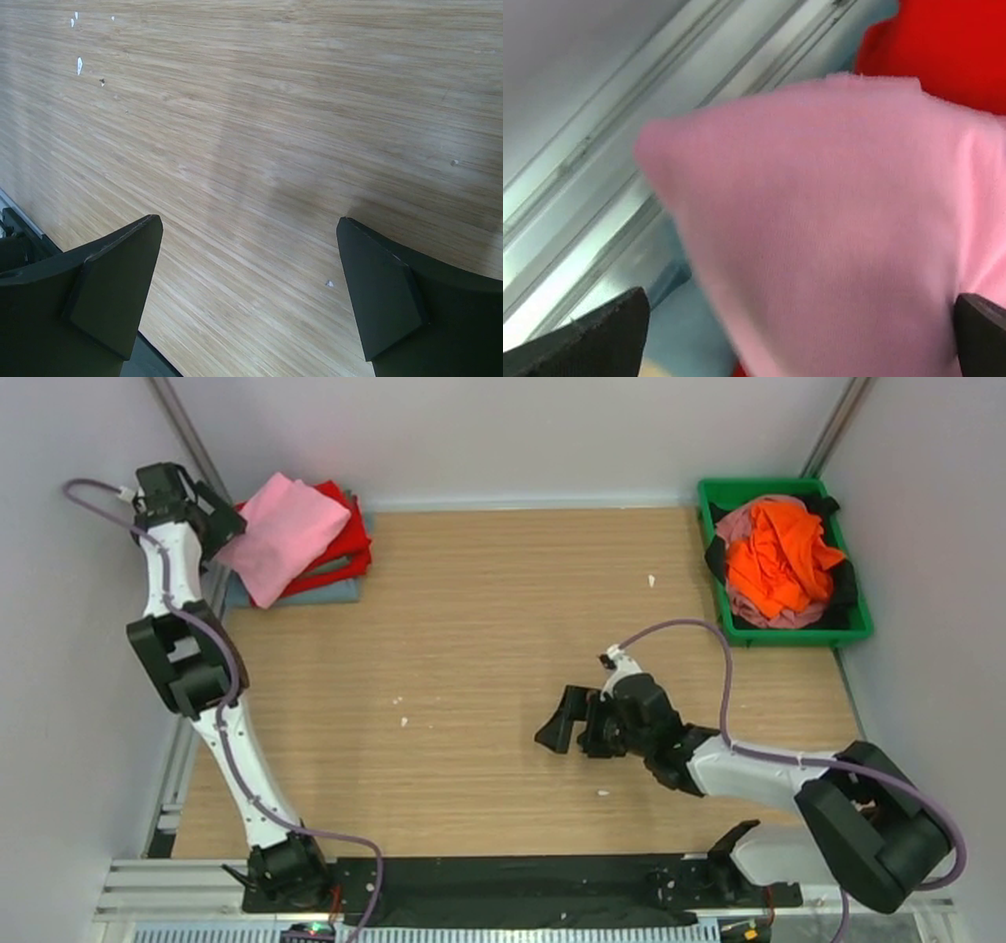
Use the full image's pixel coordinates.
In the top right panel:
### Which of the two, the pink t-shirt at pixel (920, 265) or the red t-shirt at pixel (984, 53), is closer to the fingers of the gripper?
The pink t-shirt

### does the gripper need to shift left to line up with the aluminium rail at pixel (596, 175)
Yep

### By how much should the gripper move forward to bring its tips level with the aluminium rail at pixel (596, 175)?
0.080 m

